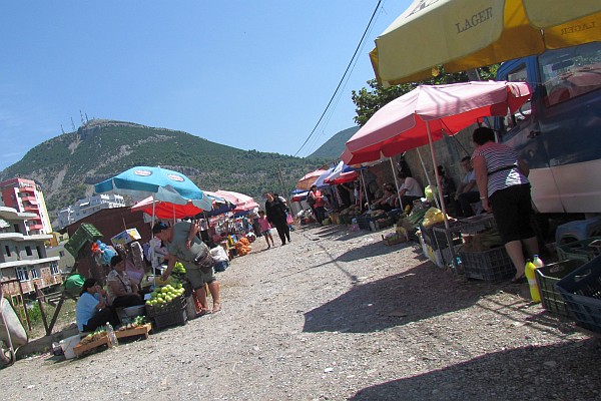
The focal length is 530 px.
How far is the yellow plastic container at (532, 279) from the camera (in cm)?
474.6
